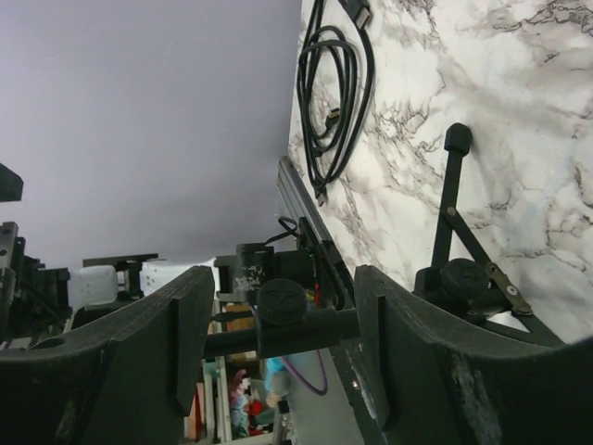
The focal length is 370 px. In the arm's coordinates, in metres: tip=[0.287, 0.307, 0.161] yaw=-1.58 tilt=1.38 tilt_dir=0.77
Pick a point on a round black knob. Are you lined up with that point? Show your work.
Round black knob: at (281, 297)
Spot straight below the gripper: (557, 252)
Offset right in the image ~ -0.008 m
Offset up in the image ~ -0.013 m
Image right, in the arm's axes = (cos(yaw), sin(yaw)) = (cos(-1.58), sin(-1.58)) = (-0.009, -1.000)
Image up, in the arm's axes = (-sin(yaw), cos(yaw)) = (1.000, -0.009)
Move = offset right * image right + offset up * image up = -0.008 * (-0.009, -1.000) + (-0.013) * (1.000, -0.009) = (-0.013, 0.008) m
New position = tip + move = (0.287, 0.307) + (-0.013, 0.008) = (0.274, 0.315) m
Length of the move = sqrt((-0.013)**2 + 0.008**2) = 0.015 m
Lined up (within 0.02 m)? 0.015 < 0.02, so yes
